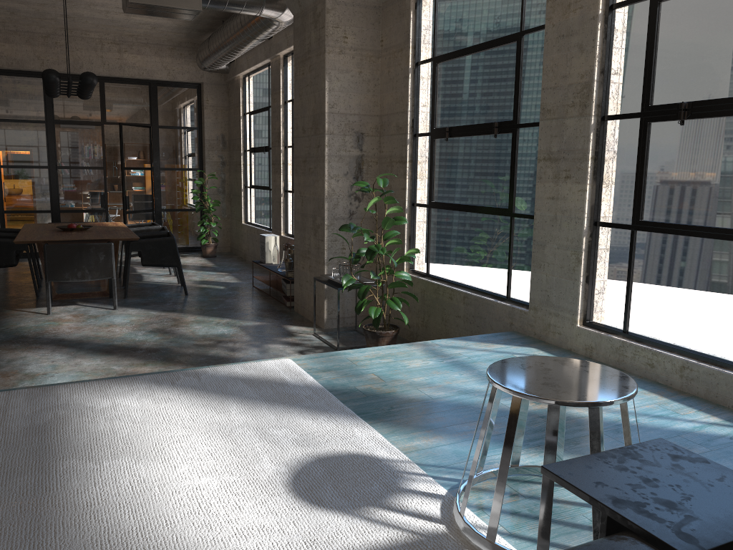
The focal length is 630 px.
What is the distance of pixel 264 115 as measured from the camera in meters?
9.96

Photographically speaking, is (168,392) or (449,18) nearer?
(168,392)

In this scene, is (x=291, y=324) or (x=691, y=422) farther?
(x=291, y=324)

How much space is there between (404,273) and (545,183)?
1.57 metres

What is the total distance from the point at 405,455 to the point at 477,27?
141 inches

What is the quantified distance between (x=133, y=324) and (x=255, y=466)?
4494 millimetres

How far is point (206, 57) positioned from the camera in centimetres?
995

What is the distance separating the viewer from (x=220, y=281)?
29.5 ft

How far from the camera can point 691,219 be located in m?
3.28

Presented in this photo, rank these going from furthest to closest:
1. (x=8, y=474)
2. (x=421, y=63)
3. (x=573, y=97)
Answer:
(x=421, y=63)
(x=573, y=97)
(x=8, y=474)

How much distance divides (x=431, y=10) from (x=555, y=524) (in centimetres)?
457

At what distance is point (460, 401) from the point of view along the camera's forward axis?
310 centimetres

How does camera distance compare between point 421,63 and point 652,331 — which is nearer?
point 652,331

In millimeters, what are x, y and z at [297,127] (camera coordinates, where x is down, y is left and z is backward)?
(-1557, 731, -6717)

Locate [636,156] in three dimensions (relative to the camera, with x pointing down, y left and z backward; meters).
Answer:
(-0.67, -1.52, -3.57)

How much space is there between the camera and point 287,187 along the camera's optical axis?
9.13 metres

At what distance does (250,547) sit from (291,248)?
583 centimetres

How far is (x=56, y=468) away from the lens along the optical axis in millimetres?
2317

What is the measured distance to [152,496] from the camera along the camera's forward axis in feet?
7.01

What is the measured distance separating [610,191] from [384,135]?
9.35 feet

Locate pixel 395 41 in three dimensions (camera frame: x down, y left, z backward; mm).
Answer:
(-2153, -268, -5866)

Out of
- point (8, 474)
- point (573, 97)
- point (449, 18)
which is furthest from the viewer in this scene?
point (449, 18)

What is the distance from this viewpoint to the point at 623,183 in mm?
3665
